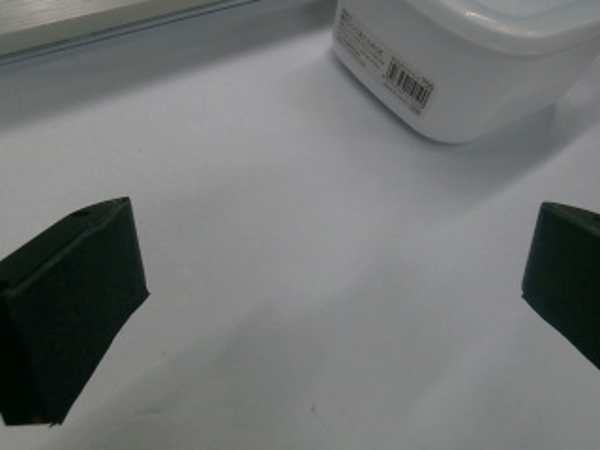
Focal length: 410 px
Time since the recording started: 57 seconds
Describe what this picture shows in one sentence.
A white plastic container with a barcode label sits on a white surface, with two dark gripper fingers at the left and right edges.
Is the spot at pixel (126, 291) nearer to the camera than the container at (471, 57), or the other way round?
spot at pixel (126, 291)
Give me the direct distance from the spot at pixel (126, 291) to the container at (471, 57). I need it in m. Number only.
0.148
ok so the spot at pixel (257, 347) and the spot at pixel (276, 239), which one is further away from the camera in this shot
spot at pixel (276, 239)
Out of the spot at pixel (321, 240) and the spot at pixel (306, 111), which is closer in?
spot at pixel (321, 240)
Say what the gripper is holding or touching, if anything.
Nothing
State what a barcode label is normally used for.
Identifying a product when scanned
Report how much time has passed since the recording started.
57 seconds have passed since the recording started.
